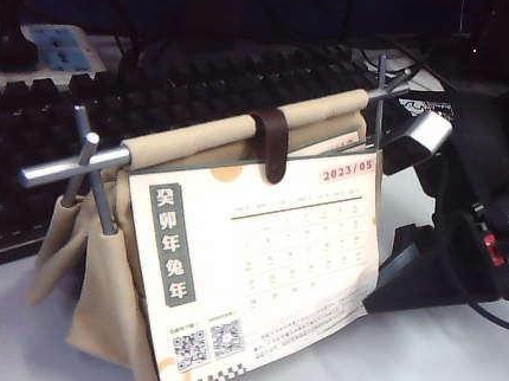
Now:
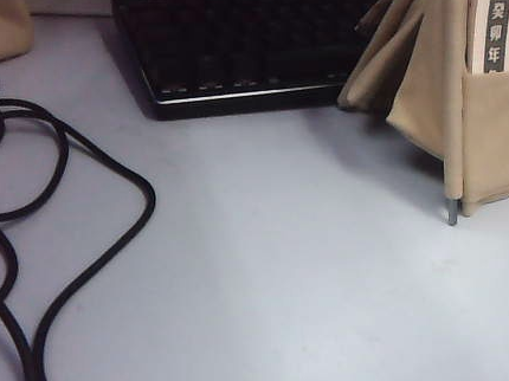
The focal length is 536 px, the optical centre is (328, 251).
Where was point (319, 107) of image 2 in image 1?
hidden
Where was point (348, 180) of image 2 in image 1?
hidden
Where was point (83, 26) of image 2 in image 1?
out of view
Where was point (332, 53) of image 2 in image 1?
hidden
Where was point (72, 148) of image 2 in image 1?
out of view
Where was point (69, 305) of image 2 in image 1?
out of view
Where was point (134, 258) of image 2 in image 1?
out of view
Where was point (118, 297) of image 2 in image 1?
out of view
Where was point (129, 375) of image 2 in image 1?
out of view
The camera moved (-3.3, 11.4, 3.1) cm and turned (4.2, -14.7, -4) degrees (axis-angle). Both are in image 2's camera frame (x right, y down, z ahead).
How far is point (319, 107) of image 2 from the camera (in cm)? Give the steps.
In image 1: hidden, so can't triangulate
Depth: about 39.2 cm
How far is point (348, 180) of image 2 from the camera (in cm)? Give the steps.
In image 1: hidden, so can't triangulate
Depth: about 33.3 cm
